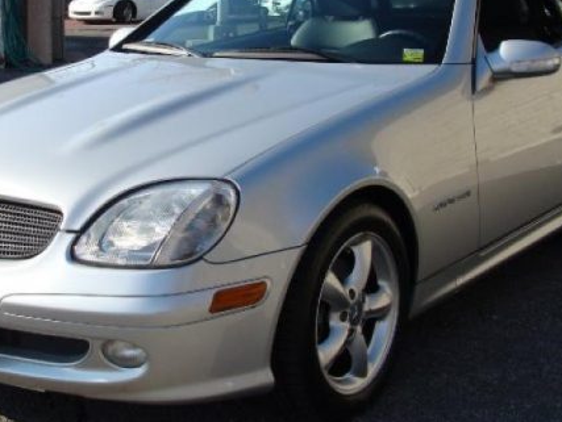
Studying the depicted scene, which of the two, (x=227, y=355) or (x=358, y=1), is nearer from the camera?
(x=227, y=355)

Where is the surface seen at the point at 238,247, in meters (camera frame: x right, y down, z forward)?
(-0.12, 0.11, 3.22)

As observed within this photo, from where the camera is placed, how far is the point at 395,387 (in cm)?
403

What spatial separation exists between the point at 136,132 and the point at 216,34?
1380 millimetres

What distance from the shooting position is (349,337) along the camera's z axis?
12.2 ft

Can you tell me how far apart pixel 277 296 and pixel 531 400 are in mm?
1135

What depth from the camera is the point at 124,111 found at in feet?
12.6

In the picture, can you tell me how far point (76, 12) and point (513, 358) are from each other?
23.7 metres

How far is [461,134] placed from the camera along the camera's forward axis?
419cm

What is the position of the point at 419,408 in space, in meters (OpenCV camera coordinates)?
(0.47, 0.67, 3.85)

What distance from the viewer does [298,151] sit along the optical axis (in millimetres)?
3465

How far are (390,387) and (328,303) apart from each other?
0.57m

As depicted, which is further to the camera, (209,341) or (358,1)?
(358,1)

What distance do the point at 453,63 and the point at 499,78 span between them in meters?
0.24

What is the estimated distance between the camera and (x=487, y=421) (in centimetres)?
375

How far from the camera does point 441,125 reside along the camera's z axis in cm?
409

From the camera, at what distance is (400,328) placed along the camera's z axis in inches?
155

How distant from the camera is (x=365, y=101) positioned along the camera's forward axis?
3.87 metres

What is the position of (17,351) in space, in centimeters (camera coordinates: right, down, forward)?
(-79, 42, 333)

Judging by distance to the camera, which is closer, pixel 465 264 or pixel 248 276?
pixel 248 276

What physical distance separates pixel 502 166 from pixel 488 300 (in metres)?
0.79
